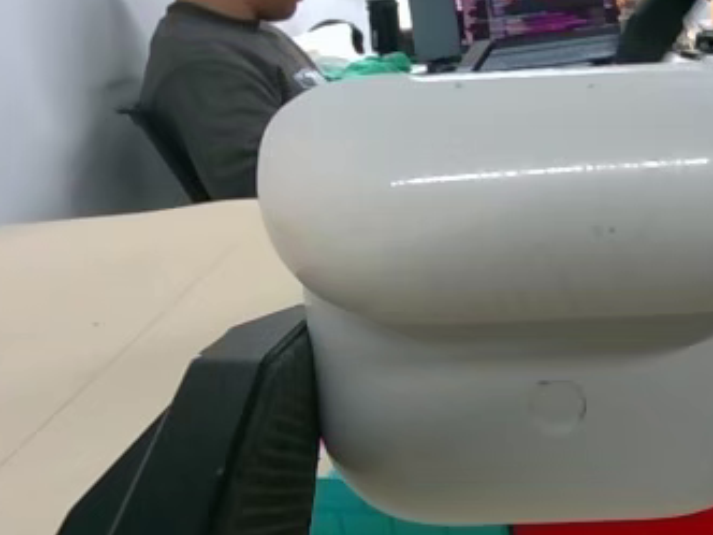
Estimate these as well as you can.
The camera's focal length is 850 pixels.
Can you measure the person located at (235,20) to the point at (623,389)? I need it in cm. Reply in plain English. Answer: Close to 113.7 centimeters.
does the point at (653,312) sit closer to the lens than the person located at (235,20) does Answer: yes
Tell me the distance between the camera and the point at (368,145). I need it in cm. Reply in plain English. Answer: Approximately 7.8 centimeters.
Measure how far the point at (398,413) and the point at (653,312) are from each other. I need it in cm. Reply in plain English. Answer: About 2.8 centimeters.
